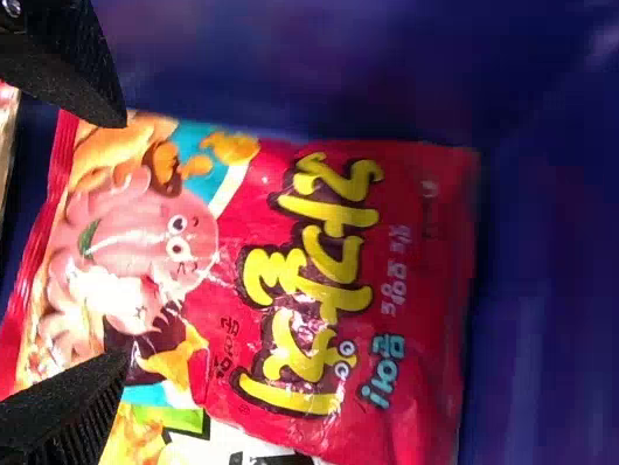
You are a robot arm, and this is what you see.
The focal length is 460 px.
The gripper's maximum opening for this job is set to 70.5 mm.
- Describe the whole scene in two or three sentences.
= A shiny red snack bag with yellow Korean lettering and a pink cartoon octopus lies against a dark blue surface. Part of another colourful package shows beneath it at the bottom of the view. Two dark gripper fingers reach in from the left side.
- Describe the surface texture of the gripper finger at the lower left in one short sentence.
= The dark finger has fine parallel ridges along it.
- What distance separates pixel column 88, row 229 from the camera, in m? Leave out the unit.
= 0.214
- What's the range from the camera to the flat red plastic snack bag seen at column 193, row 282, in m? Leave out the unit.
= 0.206
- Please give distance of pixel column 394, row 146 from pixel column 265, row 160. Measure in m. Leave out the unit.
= 0.069
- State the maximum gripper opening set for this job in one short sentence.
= The maximum gripper opening is set to 70.5 mm.
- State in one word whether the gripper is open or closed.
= Open
